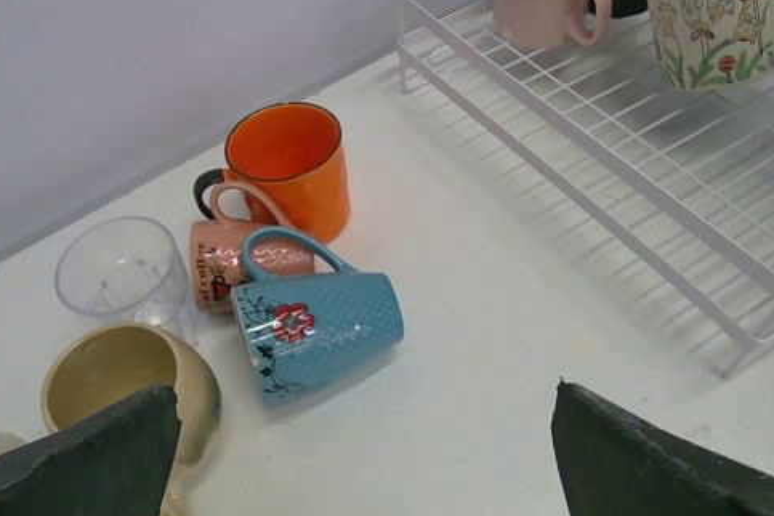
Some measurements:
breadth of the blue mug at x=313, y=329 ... 10 cm.
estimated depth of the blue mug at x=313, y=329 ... 39 cm.
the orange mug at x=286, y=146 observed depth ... 51 cm.
